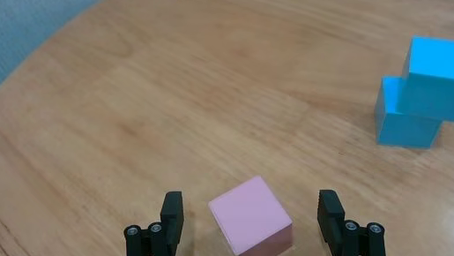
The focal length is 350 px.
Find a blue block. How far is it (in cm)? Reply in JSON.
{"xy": [439, 84], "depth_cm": 16.8}
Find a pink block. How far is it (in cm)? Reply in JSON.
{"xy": [253, 221], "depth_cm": 16.1}
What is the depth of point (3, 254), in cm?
20.0
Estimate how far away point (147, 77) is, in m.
0.289
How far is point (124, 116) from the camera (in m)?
0.263
